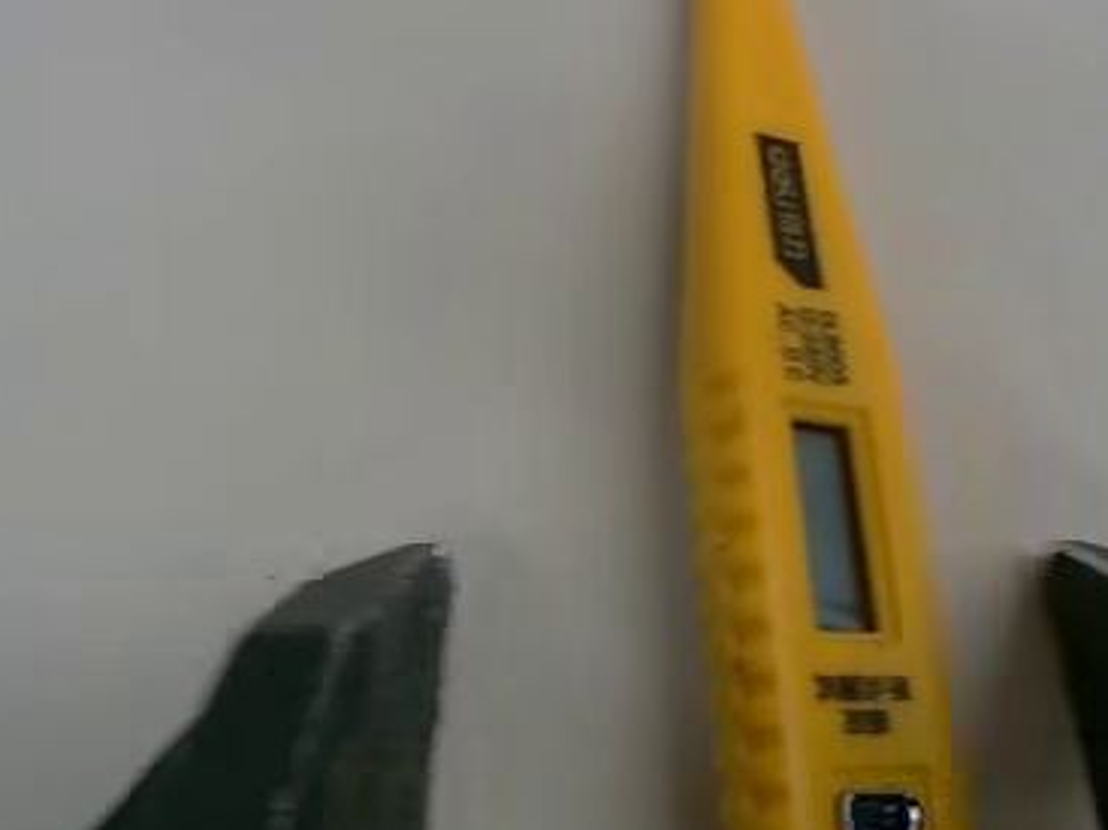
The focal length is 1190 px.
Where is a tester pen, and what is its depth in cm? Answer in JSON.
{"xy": [789, 710], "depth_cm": 8.3}
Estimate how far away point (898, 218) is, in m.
0.105
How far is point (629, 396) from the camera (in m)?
0.099
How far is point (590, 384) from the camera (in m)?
0.100
